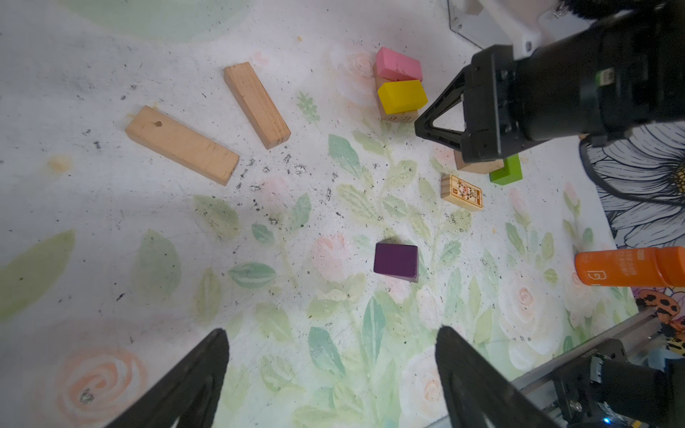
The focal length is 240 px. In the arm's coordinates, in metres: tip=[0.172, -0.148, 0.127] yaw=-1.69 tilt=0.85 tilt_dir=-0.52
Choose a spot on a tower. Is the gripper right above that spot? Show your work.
Tower: at (398, 93)
Spot straight below the gripper: (272, 314)
Offset right in the picture ≈ 0.124 m
Offset up in the picture ≈ 0.221 m
Picture right, in the arm's axes = (cos(yaw), sin(yaw)) = (cos(-1.69), sin(-1.69)) = (-0.119, -0.993)
Picture up, in the arm's axes = (-sin(yaw), cos(yaw)) = (0.993, -0.119)
Move = offset right × picture right + offset up × picture up = 0.124 × (-0.119, -0.993) + 0.221 × (0.993, -0.119) = (0.205, -0.149) m
Goal = tip + move = (0.172, -0.148) + (0.205, -0.149) = (0.377, -0.297) m
Distance to move = √(0.205² + (-0.149)²) = 0.253 m
Lined up (within 0.02 m)? 0.253 ≥ 0.02, so no
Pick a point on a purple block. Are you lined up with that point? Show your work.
Purple block: at (395, 259)
Spot straight below the gripper: (272, 314)
Offset right in the picture ≈ 0.116 m
Offset up in the picture ≈ 0.044 m
Picture right, in the arm's axes = (cos(yaw), sin(yaw)) = (cos(-1.69), sin(-1.69)) = (-0.119, -0.993)
Picture up, in the arm's axes = (-sin(yaw), cos(yaw)) = (0.993, -0.119)
Move = offset right × picture right + offset up × picture up = 0.116 × (-0.119, -0.993) + 0.044 × (0.993, -0.119) = (0.030, -0.120) m
Goal = tip + move = (0.172, -0.148) + (0.030, -0.120) = (0.202, -0.268) m
Distance to move = √(0.030² + (-0.120)²) = 0.124 m
Lined up (within 0.02 m)? 0.124 ≥ 0.02, so no
